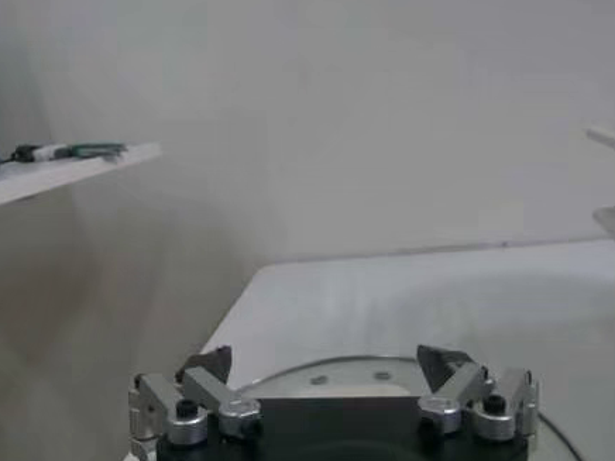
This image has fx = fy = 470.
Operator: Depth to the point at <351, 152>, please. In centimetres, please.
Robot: 66.6 centimetres
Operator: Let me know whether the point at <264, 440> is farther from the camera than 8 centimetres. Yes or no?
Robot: yes
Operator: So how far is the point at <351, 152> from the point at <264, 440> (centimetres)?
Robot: 55.0 centimetres
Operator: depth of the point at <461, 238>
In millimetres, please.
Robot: 670 millimetres
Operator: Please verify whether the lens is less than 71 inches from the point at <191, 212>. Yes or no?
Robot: yes
